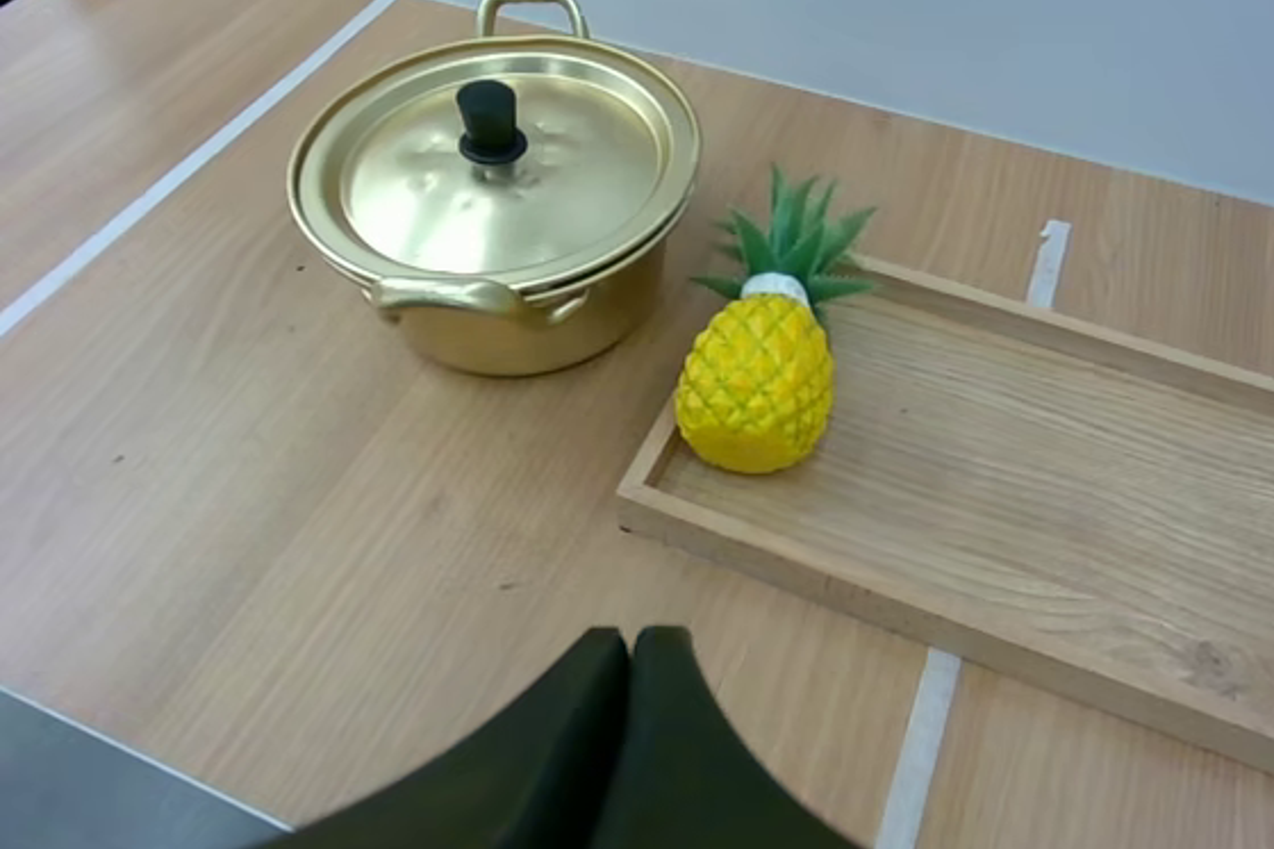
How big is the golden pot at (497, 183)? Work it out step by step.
Real size ≈ 16.5 cm
Edge pixels: (397, 64), (640, 317)
Size in the image = √((640 - 397)² + (317 - 64)²) = 351 px
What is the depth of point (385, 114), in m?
0.392
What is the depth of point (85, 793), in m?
0.287
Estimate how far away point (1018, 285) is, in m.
0.430
